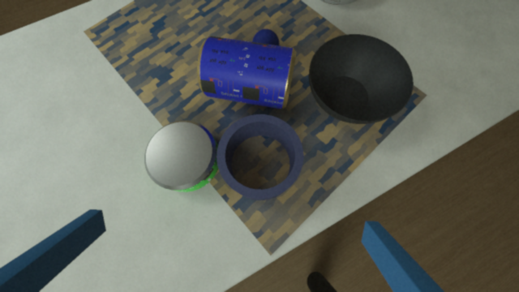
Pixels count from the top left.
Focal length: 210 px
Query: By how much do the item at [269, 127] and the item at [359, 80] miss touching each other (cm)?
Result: 4.6 centimetres
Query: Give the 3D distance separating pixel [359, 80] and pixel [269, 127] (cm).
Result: 15.9 centimetres
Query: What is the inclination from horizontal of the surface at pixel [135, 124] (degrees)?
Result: 0 deg
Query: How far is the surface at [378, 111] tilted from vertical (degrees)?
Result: 36 deg
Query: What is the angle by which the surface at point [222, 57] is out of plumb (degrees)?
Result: 74 deg
